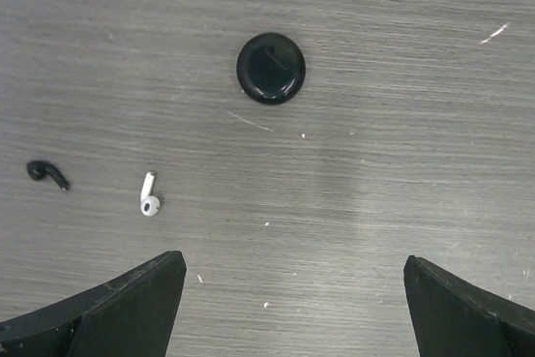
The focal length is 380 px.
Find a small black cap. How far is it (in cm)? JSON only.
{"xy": [271, 61], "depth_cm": 26.0}
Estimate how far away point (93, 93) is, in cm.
28.1
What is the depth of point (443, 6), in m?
0.274
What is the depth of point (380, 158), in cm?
28.8
